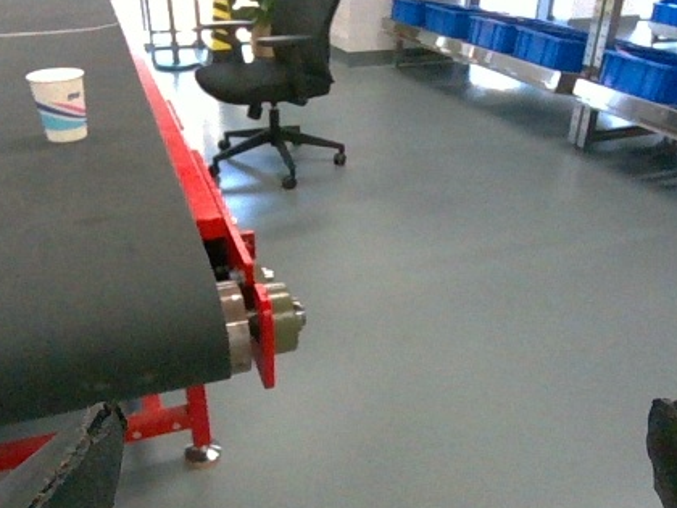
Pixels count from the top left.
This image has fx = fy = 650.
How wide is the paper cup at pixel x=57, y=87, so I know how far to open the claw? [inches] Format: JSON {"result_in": 2.4}
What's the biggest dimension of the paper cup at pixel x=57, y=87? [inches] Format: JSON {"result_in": 3.9}
